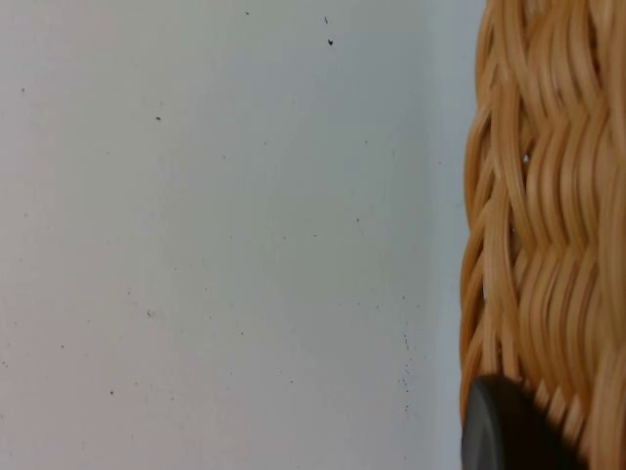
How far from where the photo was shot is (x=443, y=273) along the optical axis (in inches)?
12.88

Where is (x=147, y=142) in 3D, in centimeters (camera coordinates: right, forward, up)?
(-7.2, 25.6, 4.4)

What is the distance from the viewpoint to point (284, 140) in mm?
285

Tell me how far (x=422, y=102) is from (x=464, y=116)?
0.03 m

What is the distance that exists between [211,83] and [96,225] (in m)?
0.08

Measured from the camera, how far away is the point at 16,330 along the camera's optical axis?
232 millimetres

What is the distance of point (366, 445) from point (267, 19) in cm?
21.3

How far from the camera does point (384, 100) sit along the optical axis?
31.4 centimetres

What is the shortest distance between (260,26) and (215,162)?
68mm

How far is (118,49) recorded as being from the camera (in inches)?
9.92

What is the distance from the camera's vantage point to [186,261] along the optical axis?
0.26 m

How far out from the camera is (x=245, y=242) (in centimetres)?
27.5

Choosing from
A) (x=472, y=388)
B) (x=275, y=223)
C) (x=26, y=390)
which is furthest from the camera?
(x=275, y=223)

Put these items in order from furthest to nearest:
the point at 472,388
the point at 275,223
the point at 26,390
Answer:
the point at 275,223 > the point at 26,390 > the point at 472,388

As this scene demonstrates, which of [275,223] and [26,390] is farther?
[275,223]

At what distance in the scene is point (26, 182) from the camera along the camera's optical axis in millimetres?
235

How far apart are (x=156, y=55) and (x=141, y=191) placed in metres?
0.06

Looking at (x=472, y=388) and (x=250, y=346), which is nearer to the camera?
(x=472, y=388)

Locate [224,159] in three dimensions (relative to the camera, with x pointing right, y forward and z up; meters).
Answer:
(-0.042, 0.271, 0.039)

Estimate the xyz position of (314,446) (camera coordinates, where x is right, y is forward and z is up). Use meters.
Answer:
(-0.001, 0.289, -0.096)

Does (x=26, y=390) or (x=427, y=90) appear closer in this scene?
(x=26, y=390)

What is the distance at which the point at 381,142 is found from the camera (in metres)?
0.31

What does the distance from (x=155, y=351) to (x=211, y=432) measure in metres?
0.04
